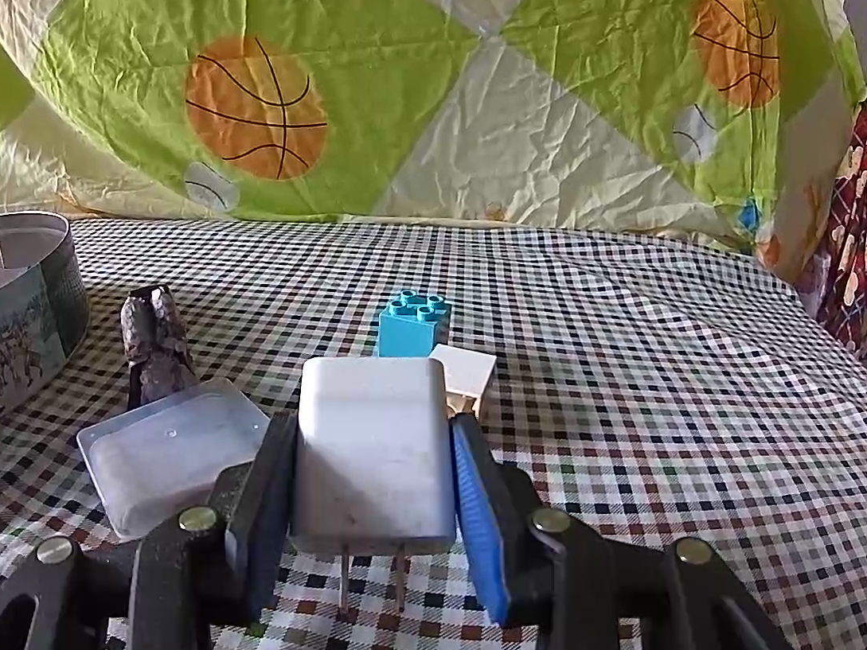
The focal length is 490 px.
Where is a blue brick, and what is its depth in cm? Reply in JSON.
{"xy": [411, 321], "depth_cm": 25.6}
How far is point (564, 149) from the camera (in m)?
0.47
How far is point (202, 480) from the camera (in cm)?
16.8
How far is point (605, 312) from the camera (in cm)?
35.3
